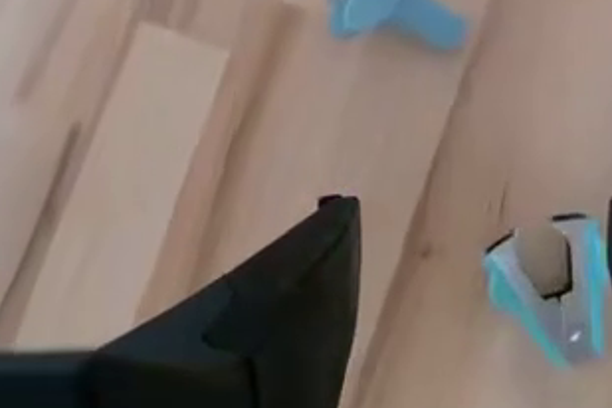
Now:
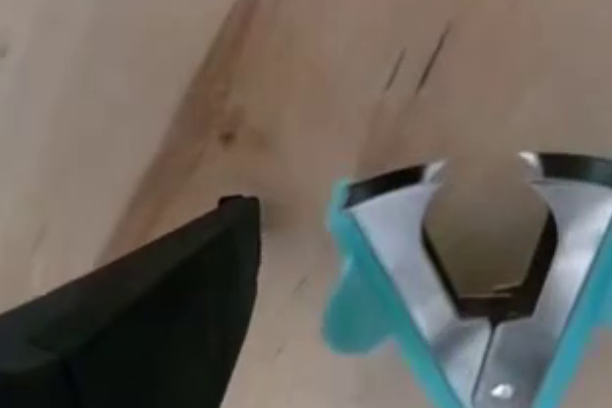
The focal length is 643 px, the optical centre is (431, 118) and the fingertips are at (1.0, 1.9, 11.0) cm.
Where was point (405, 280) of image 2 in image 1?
[518, 284]
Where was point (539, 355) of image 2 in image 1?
[582, 321]
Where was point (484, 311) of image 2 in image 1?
[553, 295]
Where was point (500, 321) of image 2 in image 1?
[561, 298]
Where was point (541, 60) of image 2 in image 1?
[549, 186]
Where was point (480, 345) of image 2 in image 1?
[556, 313]
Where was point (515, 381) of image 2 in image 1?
[579, 330]
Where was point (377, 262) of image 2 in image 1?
[503, 276]
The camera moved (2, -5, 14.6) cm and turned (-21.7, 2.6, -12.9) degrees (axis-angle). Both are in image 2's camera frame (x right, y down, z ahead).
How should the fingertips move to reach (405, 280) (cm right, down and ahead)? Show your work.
Match in image 1: (518, 284)
Lens distortion: small
With the camera's turn undone = (518, 284) rotated by (21.7, -2.6, 12.9) degrees = (475, 50)
Parallax in y = 50 - 280 = -230 px
Pixels from centre = 50 - 118 = -68 px
Depth = (focal length * move down - pixels from centre * move ahead) / parallax = (643 * (-5) - (-68) * 14.6) / (-230) = (-3215 - (-992.8)) / (-230) = -2222.2 / (-230) = 9.7 cm
Right of the camera = (x - centre x) * depth / focal length = (405 - 431) * 9.7 / 643 = -0.4 cm
Down from the camera = (y - centre y) * depth / focal length = (280 - 118) * 9.7 / 643 = 2.4 cm
Offset = (right, down, depth) - fingertips = (-0.4, 2.4, 9.7) - (1.0, 1.9, 11.0) = (-1.4, 0.5, -1.3) cm
Would closing now pinch that exact spot? yes
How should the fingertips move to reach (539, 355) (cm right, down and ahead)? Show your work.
Match in image 1: (582, 321)
Lens distortion: small
With the camera's turn undone = (582, 321) rotated by (21.7, -2.6, 12.9) degrees = (525, 96)
Parallax in y = 96 - 355 = -259 px
Pixels from centre = 96 - 118 = -22 px
Depth = (focal length * move down - pixels from centre * move ahead) / parallax = (643 * (-5) - (-22) * 14.6) / (-259) = (-3215 - (-321.2)) / (-259) = -2893.8 / (-259) = 11.2 cm
Right of the camera = (x - centre x) * depth / focal length = (539 - 431) * 11.2 / 643 = 1.9 cm
Down from the camera = (y - centre y) * depth / focal length = (355 - 118) * 11.2 / 643 = 4.1 cm
Offset = (right, down, depth) - fingertips = (1.9, 4.1, 11.2) - (1.0, 1.9, 11.0) = (0.9, 2.2, 0.2) cm
Would closing now pinch that exact spot? no
